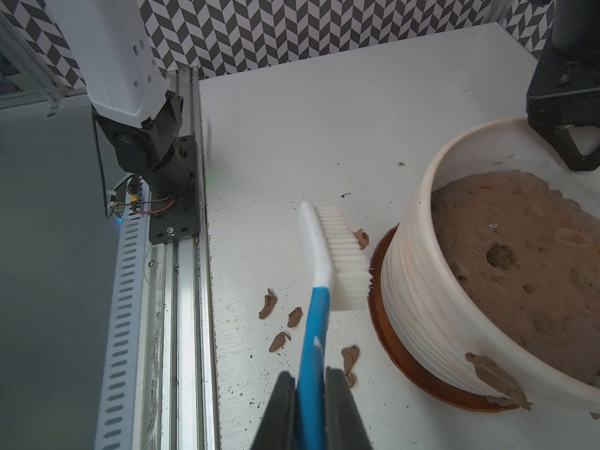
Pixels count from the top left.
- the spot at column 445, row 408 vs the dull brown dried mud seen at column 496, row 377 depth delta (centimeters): 11
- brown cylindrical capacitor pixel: not in the image
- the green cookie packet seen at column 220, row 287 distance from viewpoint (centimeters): not in this picture
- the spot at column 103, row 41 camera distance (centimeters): 21
